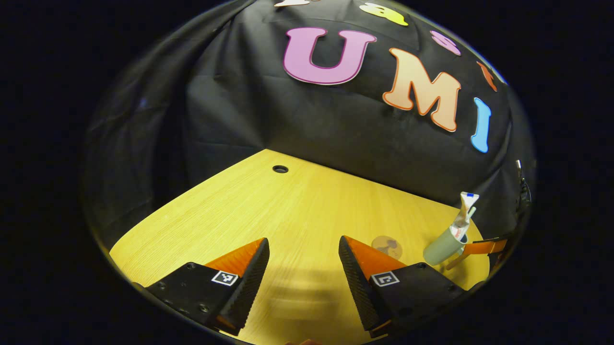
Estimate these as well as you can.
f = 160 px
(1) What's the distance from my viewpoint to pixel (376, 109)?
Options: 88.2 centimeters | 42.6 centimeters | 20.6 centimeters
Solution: 42.6 centimeters
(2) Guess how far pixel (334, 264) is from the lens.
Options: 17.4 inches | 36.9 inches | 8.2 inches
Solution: 8.2 inches
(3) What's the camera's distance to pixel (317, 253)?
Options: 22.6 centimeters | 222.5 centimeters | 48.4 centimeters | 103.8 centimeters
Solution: 22.6 centimeters
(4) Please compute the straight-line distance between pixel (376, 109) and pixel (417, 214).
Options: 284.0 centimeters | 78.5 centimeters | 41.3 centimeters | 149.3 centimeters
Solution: 41.3 centimeters
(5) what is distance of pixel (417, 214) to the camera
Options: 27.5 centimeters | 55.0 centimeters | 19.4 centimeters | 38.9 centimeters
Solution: 38.9 centimeters
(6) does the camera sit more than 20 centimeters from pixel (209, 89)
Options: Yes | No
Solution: Yes
